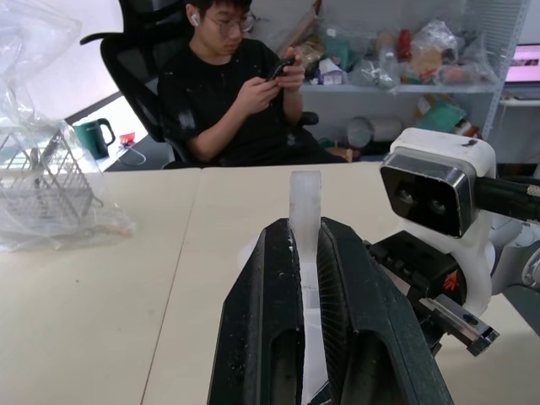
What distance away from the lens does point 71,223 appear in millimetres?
410

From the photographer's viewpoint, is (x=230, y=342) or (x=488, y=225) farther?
(x=488, y=225)

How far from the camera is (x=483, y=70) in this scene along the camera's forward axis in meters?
1.34

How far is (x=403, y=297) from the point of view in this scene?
0.07 metres

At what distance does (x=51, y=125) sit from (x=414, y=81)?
55.32 inches

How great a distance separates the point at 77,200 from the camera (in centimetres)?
42.3

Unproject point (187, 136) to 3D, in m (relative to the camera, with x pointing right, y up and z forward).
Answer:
(-0.247, 0.203, 0.994)

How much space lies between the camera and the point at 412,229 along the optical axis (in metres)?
0.18

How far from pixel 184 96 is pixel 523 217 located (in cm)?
97.6

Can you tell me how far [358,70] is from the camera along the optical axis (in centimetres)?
140.0

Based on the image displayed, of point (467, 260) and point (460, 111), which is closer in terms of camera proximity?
point (467, 260)

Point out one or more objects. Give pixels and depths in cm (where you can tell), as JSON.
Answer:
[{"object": "clear plunger", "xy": [305, 207]}, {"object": "person", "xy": [245, 94], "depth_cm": 91.6}]

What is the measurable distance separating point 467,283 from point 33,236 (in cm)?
46.3

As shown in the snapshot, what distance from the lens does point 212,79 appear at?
1.00 metres

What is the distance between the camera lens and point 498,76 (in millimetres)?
1338

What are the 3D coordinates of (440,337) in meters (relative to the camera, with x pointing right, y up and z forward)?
(0.082, -0.064, 0.159)

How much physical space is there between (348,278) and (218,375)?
0.101ft
